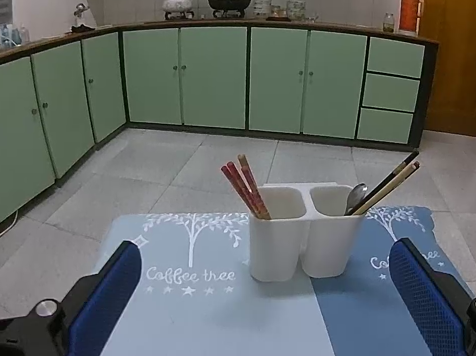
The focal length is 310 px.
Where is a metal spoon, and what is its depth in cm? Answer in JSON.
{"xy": [355, 195], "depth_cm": 40.8}
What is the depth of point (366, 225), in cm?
52.8
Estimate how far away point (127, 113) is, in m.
2.17
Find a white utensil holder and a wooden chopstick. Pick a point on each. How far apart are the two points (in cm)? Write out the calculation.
White utensil holder: at (308, 227), depth: about 37.1 cm
Wooden chopstick: at (411, 168), depth: about 31.1 cm
Difference in the image plane: about 13.1 cm
Depth difference = 37.1 - 31.1 = 6.0 cm
Straight-line distance = sqrt(difference in the image plane^2 + depth difference^2) = sqrt(13.1^2 + 6.0^2) = 14.4 cm
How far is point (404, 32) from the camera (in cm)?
174.2
